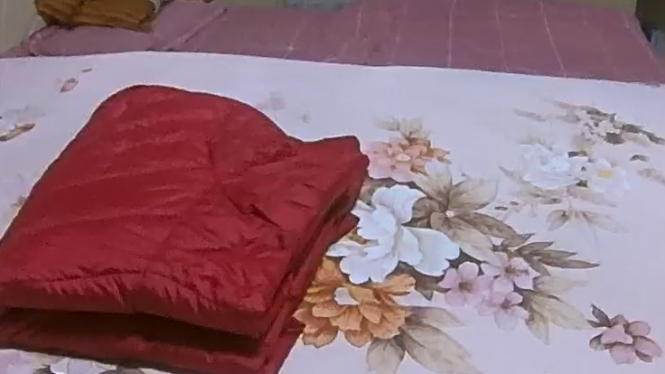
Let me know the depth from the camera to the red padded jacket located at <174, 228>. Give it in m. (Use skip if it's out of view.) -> 0.426 metres
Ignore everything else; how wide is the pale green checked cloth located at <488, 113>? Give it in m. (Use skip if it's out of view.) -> skip
